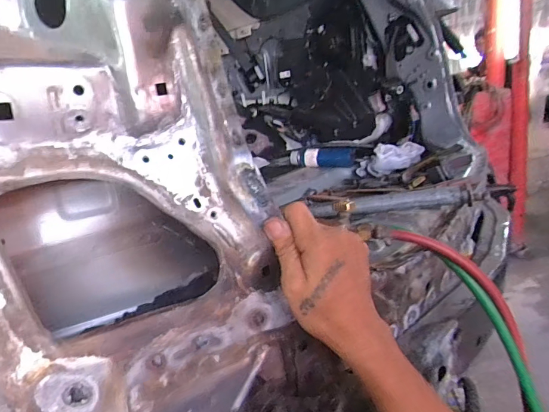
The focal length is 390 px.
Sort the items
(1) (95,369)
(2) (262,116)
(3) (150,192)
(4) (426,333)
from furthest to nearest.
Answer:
(2) (262,116), (4) (426,333), (3) (150,192), (1) (95,369)

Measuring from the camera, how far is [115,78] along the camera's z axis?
0.30 m

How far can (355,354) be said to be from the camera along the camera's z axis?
316 mm

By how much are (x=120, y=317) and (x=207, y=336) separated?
12.2cm

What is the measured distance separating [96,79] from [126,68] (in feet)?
0.08

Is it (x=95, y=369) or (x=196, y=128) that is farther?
(x=196, y=128)

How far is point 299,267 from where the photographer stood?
317 millimetres

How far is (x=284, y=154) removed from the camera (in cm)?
151.6

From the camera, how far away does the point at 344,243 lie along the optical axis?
0.32m

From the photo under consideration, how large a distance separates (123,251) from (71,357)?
0.13 meters

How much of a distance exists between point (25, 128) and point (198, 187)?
0.13 m

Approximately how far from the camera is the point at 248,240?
0.33 m

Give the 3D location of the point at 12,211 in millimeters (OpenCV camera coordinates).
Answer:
(-223, 5, 333)

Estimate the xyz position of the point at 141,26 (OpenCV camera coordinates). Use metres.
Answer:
(-0.100, -0.135, 0.295)

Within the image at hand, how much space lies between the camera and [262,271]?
13.34 inches

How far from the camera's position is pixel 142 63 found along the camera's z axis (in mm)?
297

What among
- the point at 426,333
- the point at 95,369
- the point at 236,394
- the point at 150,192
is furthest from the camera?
the point at 426,333

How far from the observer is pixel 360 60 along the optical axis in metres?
1.41

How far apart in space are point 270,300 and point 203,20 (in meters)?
0.24

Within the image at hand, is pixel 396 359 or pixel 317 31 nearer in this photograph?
pixel 396 359

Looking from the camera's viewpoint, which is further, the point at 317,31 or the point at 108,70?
the point at 317,31

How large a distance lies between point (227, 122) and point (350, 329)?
0.20m

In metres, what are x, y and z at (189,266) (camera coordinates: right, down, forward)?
(-0.092, 0.065, 0.426)
